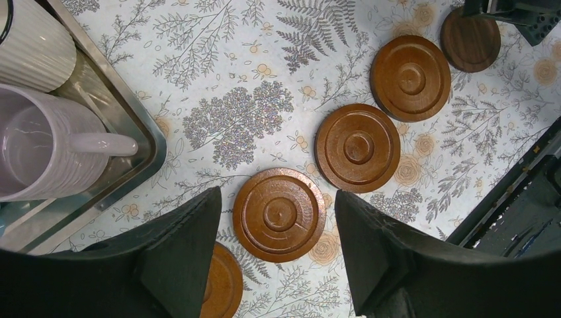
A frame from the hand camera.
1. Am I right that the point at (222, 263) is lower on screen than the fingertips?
Yes.
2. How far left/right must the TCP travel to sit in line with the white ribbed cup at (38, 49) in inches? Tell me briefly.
Best guess: 8.1 inches to the left.
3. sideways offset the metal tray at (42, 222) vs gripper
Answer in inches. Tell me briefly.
Best guess: 9.9 inches to the left.
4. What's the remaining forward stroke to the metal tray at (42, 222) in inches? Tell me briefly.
2.4 inches more.
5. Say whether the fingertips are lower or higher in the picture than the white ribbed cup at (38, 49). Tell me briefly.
In the picture, the fingertips appear lower than the white ribbed cup at (38, 49).
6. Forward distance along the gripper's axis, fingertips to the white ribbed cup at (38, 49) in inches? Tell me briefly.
That'd be 5.8 inches.
